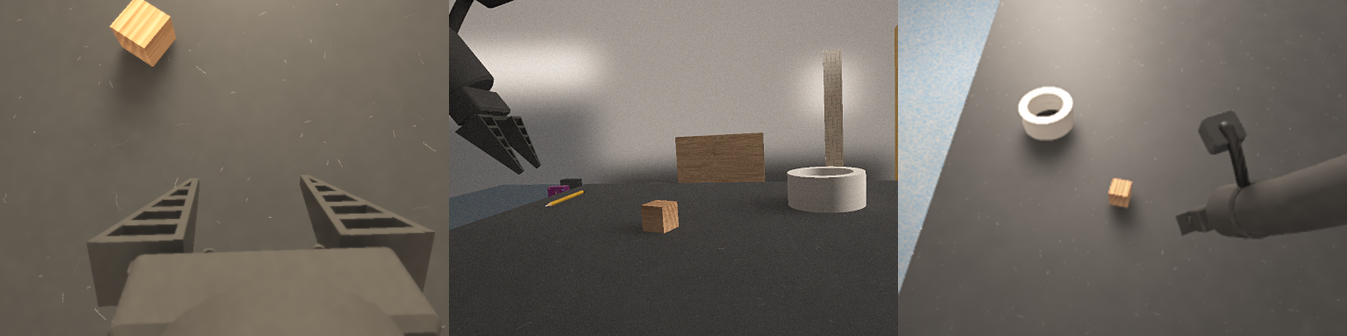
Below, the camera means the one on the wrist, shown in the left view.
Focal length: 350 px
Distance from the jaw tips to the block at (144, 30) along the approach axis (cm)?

12.1

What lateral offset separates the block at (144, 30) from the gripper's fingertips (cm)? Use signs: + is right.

-7.5

